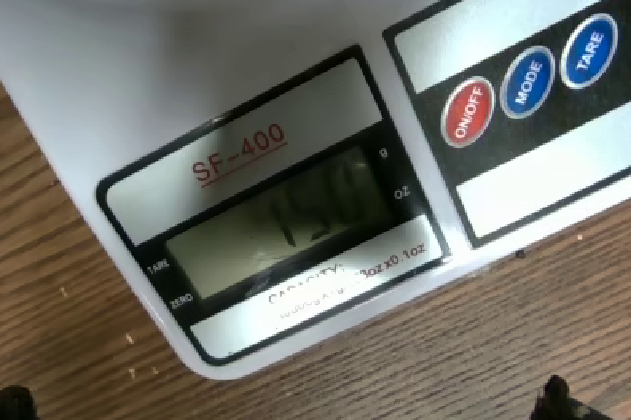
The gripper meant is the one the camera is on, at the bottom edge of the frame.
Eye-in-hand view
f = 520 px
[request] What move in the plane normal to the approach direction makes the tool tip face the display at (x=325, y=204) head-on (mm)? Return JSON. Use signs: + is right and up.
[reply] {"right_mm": 8, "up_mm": 25}
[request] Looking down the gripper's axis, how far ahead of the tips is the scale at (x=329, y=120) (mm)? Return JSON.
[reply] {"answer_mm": 44}
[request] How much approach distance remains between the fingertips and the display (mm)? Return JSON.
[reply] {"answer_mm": 42}
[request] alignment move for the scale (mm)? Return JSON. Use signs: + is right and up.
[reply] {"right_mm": 9, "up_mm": 45}
